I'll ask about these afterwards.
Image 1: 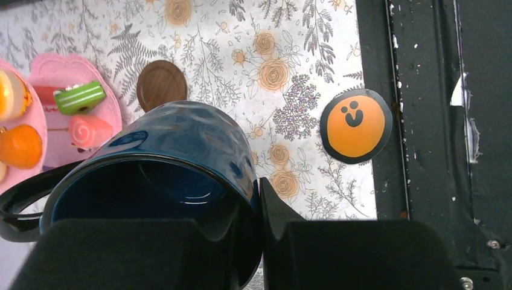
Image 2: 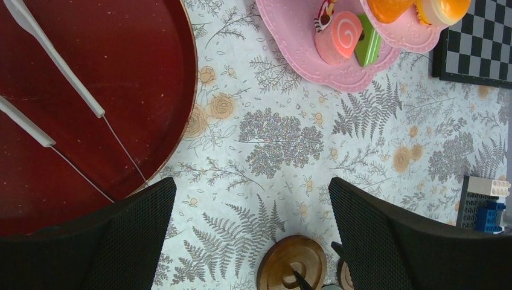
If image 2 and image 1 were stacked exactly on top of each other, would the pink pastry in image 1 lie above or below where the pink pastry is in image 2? below
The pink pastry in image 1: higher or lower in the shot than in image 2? lower
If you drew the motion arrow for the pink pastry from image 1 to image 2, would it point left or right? right
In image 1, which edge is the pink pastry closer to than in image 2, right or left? left
